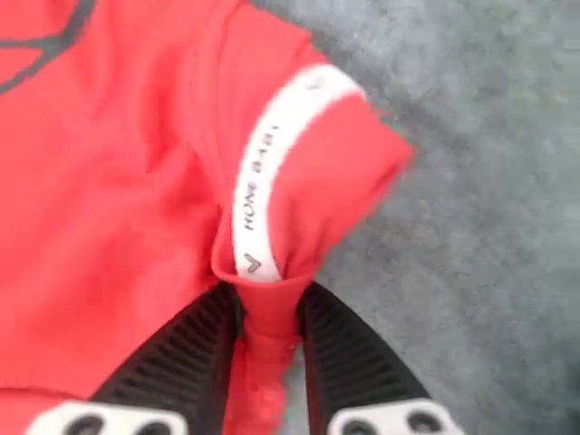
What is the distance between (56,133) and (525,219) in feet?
0.481

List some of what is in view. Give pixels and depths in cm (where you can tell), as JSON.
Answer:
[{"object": "white band", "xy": [264, 190]}, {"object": "red shirt", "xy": [110, 181], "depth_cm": 12.3}]

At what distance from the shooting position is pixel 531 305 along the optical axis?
139mm

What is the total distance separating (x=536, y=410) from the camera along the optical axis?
0.148 m

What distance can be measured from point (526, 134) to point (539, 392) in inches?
3.63

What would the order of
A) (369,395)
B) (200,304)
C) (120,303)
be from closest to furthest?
(369,395) → (200,304) → (120,303)

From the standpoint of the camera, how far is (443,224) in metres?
0.129

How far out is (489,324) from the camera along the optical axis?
0.139 meters

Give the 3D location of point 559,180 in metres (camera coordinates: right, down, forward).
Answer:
(0.083, -0.012, 0.130)

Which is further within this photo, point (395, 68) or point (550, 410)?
point (550, 410)

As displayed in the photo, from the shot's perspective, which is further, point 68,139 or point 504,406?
point 504,406

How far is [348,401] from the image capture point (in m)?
0.082

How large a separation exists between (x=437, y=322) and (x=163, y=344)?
8.8 centimetres

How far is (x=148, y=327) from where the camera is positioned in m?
0.134

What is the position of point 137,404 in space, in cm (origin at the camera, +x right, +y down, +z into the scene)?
(-3.0, 3.5, 7.8)

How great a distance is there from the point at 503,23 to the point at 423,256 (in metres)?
0.072

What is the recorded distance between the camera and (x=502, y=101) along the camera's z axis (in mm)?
123

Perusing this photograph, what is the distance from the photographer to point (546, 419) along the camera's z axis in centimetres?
14.9
